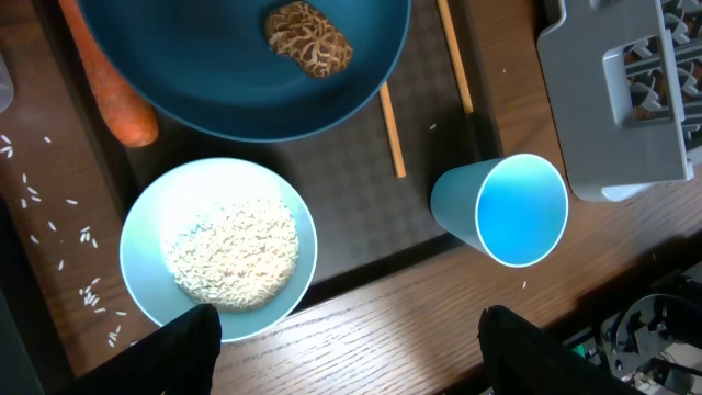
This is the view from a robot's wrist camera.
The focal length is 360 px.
[request] How far does the dark blue dish near 242,66 sit from the orange carrot near 110,93, in mm?
[reply] 87
[request] Camera distance of the orange carrot near 110,93, in mm?
[reply] 218
[request] Is the blue cup near 507,209 more than 600 mm from where the picture was taken? True or false?
[reply] false
[request] What distance separates the white bowl near 219,247 from the camera, in mm?
[reply] 254
[request] 200 mm: is the surface at 384,64 farther than that from the camera? True or false?
[reply] true
[request] Depth of the surface at 627,154 from the viewer, in mm?
[reply] 288
